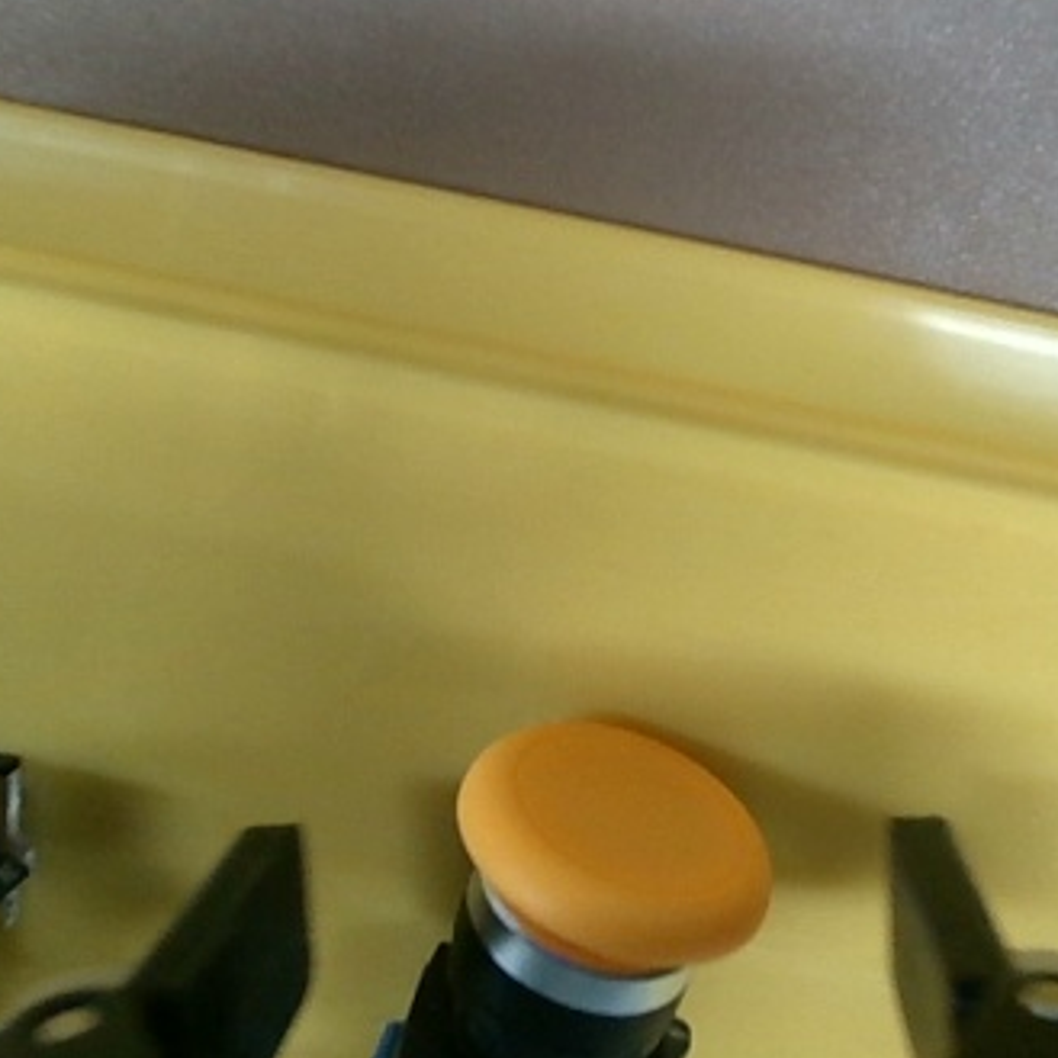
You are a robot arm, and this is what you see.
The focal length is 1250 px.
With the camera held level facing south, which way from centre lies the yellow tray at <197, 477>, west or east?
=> East
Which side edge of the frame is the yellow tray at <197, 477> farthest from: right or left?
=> Right
